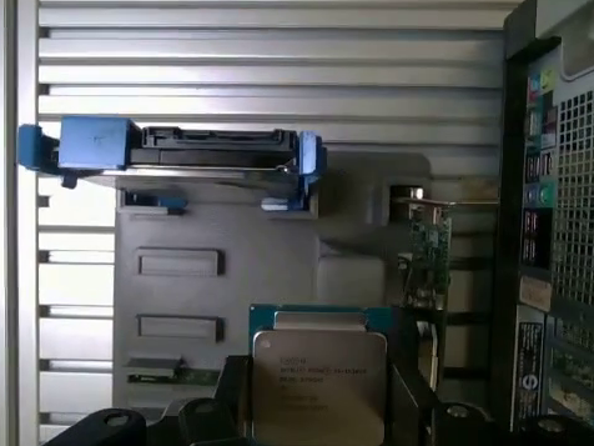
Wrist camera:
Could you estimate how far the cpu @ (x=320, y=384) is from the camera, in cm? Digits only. 13.7
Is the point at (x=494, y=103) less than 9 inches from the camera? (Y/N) N.
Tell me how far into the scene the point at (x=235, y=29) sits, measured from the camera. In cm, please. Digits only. 34.6
